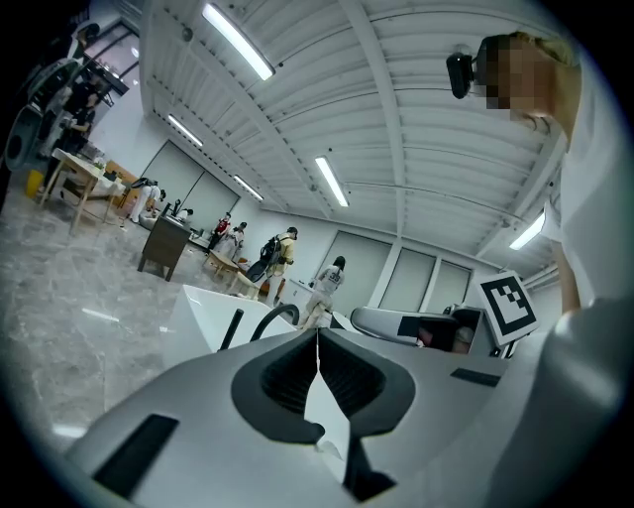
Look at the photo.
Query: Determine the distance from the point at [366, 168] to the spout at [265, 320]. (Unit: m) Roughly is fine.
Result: 2.60 meters.
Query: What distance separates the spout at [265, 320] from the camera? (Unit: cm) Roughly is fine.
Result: 41 centimeters.
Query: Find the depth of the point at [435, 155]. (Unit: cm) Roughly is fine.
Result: 136 centimeters.
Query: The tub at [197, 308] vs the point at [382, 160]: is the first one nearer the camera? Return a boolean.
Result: True
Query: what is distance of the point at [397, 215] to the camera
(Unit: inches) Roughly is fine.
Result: 102 inches.
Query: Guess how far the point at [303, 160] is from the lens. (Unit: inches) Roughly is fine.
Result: 105 inches.
